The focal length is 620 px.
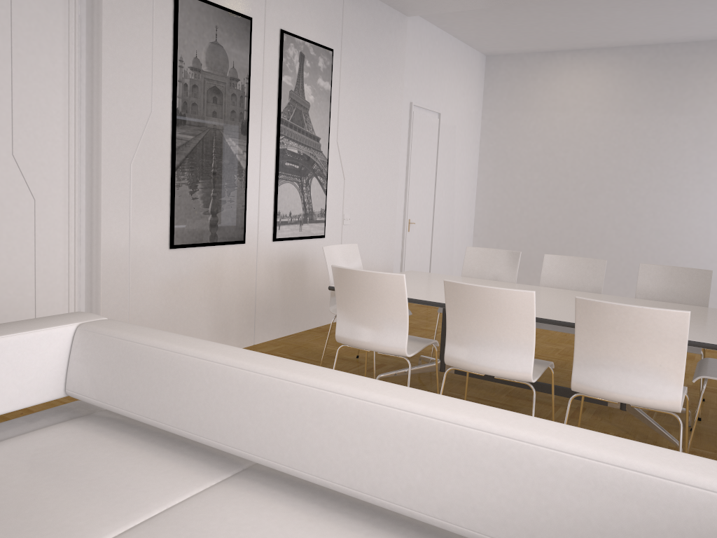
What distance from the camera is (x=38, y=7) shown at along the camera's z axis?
360cm

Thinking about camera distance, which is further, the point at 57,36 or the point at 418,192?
the point at 418,192

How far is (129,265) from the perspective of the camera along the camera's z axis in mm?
4130

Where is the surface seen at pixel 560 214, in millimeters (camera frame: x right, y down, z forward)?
(2977, -608, 9150)

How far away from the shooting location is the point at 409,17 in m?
7.40

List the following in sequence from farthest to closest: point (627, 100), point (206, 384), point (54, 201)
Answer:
point (627, 100) → point (54, 201) → point (206, 384)

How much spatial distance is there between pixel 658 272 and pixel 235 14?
12.1 feet

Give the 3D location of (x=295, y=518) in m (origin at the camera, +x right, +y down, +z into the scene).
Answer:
(-0.16, 0.67, 1.59)

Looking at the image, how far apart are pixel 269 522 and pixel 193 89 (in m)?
3.54

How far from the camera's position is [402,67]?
7.04m

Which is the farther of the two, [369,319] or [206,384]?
[369,319]

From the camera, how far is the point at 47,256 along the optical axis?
380 cm

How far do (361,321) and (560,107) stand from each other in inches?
265

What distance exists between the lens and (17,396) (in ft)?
6.64

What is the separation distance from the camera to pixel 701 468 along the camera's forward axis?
1229 mm

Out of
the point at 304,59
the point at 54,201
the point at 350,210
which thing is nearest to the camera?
the point at 54,201

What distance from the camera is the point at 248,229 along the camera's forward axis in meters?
5.09

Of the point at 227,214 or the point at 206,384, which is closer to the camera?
the point at 206,384

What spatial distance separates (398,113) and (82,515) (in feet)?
19.8

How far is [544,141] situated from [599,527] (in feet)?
28.1

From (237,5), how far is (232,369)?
147 inches

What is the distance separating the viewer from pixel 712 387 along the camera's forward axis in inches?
186

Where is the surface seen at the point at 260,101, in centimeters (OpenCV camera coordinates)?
(-80, -126, 505)
